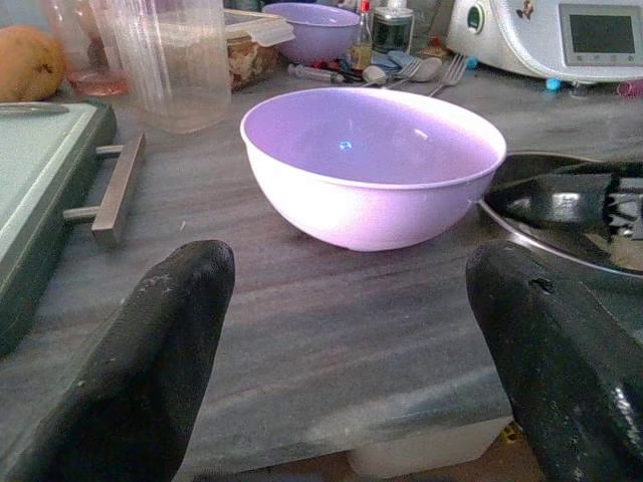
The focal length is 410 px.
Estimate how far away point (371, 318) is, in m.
0.19
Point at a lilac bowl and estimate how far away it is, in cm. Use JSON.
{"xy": [373, 161], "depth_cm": 27.4}
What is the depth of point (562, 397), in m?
0.06
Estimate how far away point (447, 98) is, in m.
0.49
